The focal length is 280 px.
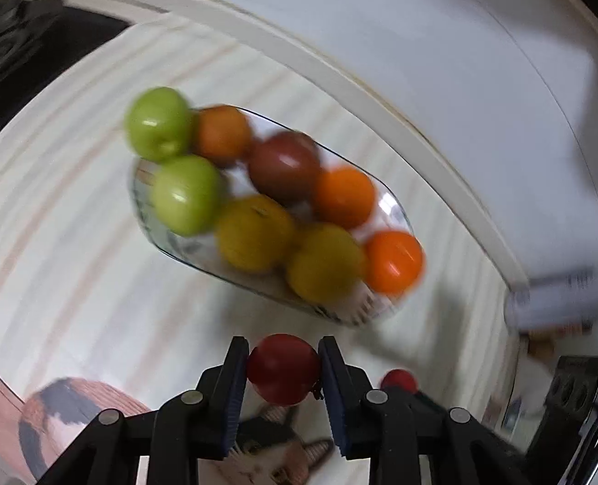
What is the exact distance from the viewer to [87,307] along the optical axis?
0.16 m

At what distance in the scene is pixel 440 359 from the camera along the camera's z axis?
0.956 feet

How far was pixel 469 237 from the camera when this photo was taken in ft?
1.23

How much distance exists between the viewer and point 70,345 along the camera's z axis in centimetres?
15.0

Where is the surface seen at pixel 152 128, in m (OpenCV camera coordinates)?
(-0.092, -0.076, 0.152)

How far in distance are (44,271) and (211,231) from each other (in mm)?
147

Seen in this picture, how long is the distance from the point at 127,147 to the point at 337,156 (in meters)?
0.20

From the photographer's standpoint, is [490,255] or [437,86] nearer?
[437,86]

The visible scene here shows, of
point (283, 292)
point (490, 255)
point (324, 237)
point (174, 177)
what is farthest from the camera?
point (490, 255)

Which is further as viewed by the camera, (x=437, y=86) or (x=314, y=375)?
(x=437, y=86)

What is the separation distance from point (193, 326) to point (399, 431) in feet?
0.58

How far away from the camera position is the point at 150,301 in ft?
0.61

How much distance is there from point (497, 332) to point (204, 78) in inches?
21.67

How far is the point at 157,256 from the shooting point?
0.20 m

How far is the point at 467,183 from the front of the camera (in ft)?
1.10

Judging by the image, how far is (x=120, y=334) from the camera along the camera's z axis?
0.17 metres

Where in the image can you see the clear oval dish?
[394,209]

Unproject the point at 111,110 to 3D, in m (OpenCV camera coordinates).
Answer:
(-0.181, -0.137, 0.209)
